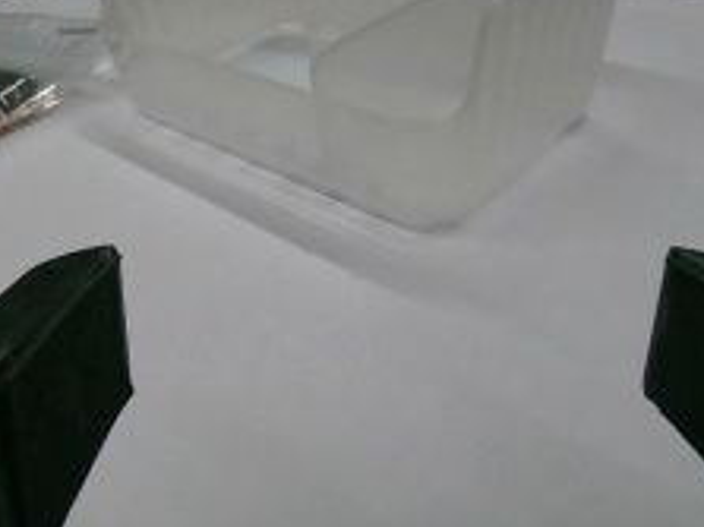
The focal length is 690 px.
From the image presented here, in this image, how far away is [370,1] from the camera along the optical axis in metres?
0.386

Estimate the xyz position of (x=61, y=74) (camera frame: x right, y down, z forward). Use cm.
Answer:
(-17.5, -11.4, 40.4)

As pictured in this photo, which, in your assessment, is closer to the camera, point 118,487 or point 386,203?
point 118,487

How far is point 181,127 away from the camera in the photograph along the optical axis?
0.329m

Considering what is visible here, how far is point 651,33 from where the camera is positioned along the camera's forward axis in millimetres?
395

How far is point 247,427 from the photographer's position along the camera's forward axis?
0.680 ft

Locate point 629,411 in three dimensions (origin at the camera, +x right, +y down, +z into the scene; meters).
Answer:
(0.080, 0.043, 0.200)

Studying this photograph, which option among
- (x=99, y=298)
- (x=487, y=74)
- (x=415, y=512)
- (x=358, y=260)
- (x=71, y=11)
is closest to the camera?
(x=99, y=298)

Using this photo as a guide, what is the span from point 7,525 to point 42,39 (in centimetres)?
44.3

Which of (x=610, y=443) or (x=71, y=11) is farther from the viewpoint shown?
(x=71, y=11)

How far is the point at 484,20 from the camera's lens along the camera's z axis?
213 millimetres

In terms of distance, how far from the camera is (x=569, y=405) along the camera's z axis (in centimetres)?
20.3

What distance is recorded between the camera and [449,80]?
329 mm

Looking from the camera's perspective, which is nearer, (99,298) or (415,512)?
(99,298)

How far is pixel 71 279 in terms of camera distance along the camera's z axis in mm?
84

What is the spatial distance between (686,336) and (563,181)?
0.204m

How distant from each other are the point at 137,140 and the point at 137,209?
0.065 m

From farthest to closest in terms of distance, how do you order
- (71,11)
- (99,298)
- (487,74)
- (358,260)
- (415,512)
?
(71,11)
(358,260)
(487,74)
(415,512)
(99,298)

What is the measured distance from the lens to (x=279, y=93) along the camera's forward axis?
274mm

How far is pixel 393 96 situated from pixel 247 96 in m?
0.063

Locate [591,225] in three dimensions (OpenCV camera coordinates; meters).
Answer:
(0.092, -0.015, 0.266)

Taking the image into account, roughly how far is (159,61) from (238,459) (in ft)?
0.647

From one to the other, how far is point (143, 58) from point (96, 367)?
267 millimetres
